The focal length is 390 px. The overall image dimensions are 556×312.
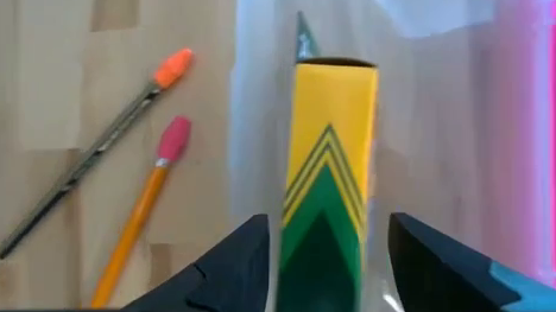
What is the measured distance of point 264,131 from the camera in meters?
0.212

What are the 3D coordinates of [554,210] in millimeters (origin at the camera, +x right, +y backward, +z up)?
(133, -176, -26)

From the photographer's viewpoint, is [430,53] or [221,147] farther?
[221,147]

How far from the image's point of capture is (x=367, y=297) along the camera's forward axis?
7.63 inches

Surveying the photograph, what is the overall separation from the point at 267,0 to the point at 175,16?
0.056m

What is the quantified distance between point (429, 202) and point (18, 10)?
0.273m

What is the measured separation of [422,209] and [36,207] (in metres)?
0.222

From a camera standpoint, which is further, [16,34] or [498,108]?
[16,34]

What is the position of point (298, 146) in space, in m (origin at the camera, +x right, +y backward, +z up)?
(0.006, -0.108, 0.003)

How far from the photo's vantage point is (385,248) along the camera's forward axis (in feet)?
0.636

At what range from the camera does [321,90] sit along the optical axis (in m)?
0.109

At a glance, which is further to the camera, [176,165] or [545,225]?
[176,165]

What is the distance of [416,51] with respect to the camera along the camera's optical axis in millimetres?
198

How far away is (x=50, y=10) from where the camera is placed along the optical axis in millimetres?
246

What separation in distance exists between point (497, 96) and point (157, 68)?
0.186 metres

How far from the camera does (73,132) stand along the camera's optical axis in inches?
9.33

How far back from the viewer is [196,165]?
8.63 inches

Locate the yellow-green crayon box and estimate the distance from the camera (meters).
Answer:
[323,240], 0.104 meters
